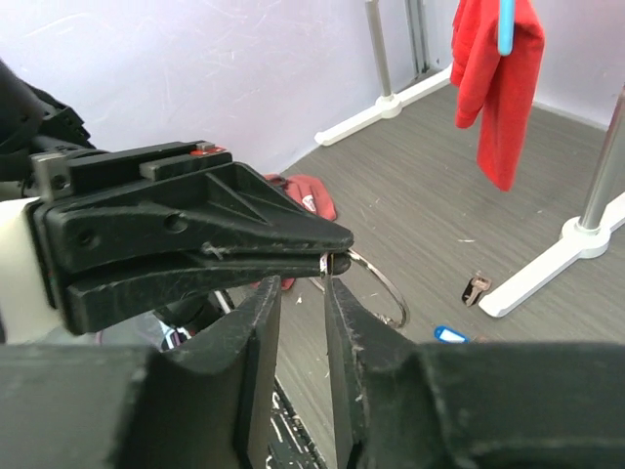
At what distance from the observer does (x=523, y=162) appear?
67.5cm

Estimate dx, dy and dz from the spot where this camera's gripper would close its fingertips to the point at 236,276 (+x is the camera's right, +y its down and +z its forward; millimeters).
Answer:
(-30, -1, 25)

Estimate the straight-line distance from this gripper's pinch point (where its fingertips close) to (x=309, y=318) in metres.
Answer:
0.49

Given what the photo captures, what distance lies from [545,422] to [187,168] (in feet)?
0.58

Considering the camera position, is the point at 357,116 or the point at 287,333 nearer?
the point at 287,333

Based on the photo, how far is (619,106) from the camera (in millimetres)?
380

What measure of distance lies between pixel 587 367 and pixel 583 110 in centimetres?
85.1

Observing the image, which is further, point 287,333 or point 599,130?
point 599,130

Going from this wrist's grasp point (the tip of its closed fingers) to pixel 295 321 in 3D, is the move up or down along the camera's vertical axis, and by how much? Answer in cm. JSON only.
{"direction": "down", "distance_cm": 11.8}

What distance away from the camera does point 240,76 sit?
0.78m

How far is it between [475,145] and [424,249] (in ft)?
0.85

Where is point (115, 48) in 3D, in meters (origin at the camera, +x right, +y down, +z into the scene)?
(-0.328, -0.326, 0.650)

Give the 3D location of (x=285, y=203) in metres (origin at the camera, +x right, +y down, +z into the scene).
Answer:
(-0.011, -0.018, 0.201)

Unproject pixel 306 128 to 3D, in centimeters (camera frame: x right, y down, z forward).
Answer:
(-0.2, -26.6, 92.5)

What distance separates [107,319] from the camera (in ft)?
0.51

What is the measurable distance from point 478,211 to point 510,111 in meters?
0.26

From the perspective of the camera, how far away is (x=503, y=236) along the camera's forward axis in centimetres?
60.0

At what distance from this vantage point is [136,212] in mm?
148

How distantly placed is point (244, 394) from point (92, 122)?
76.6 centimetres

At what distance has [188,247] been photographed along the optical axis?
0.16 m

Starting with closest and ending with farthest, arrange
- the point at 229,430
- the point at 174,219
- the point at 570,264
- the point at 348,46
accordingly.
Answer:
the point at 229,430 < the point at 174,219 < the point at 570,264 < the point at 348,46

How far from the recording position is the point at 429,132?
804 mm

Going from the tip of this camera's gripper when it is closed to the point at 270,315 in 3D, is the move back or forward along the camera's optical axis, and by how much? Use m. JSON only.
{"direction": "back", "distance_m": 0.029}

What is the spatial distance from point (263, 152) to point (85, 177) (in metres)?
0.77

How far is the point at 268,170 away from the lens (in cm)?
93.8

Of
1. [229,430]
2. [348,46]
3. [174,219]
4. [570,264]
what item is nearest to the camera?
[229,430]

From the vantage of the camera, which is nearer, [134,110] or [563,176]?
[563,176]
